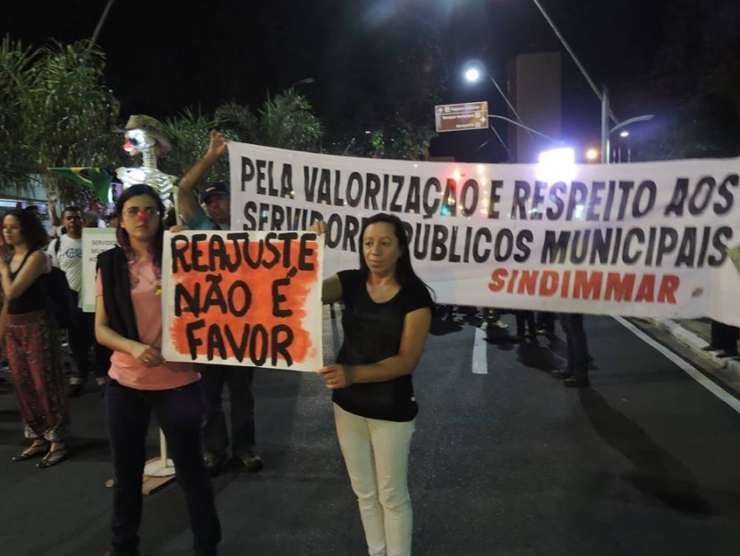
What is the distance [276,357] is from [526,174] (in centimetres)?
217

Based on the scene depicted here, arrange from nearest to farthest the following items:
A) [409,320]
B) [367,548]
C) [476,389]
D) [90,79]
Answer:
[409,320] < [367,548] < [476,389] < [90,79]

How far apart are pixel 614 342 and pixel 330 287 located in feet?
22.3

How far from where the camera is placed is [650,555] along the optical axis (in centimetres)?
332

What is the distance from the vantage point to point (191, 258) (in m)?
3.14

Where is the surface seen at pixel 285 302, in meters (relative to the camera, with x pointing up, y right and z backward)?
(-0.11, -0.40, -3.01)

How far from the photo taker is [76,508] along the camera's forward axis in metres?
4.03

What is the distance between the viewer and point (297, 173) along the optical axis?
171 inches

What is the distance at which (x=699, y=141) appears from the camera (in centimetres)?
2217

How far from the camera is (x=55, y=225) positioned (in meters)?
8.08

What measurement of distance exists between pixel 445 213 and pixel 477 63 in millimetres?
33111

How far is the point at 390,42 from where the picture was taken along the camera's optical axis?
21887 mm

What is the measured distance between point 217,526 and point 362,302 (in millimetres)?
1417

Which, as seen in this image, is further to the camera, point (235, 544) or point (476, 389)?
point (476, 389)

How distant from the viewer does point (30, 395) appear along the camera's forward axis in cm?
494

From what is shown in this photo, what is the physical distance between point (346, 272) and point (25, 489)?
9.74ft

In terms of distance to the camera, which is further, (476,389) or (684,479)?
(476,389)

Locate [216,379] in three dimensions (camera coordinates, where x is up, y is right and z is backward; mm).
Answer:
(-707, -1070, -4439)

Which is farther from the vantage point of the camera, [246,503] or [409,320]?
[246,503]

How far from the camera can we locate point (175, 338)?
10.2ft

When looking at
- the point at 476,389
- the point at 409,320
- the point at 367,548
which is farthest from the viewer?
the point at 476,389

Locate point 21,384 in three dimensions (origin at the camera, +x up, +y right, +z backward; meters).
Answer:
(-0.82, -2.69, -4.91)

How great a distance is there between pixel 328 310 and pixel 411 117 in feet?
42.8
